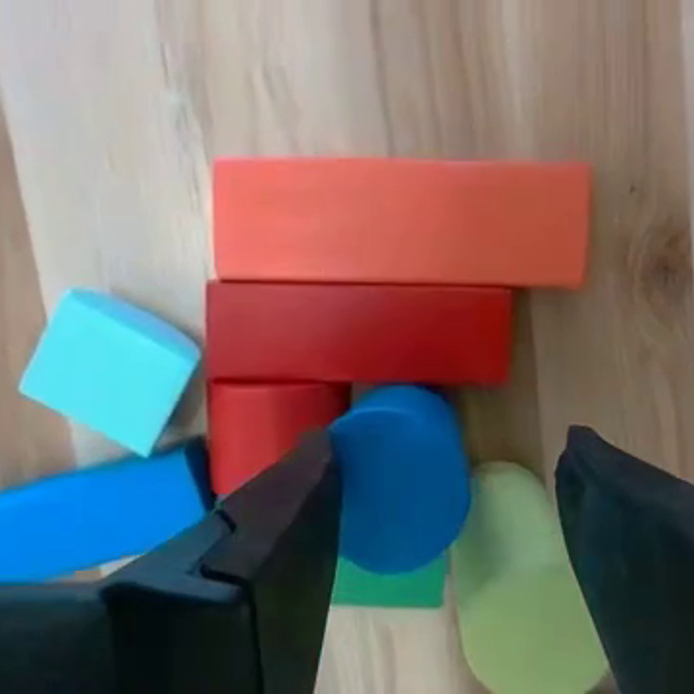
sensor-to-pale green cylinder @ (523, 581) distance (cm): 11.4
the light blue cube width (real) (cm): 3.7
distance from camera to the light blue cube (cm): 15.3
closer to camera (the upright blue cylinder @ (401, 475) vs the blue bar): upright blue cylinder
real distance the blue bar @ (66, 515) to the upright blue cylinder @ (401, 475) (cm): 10.4
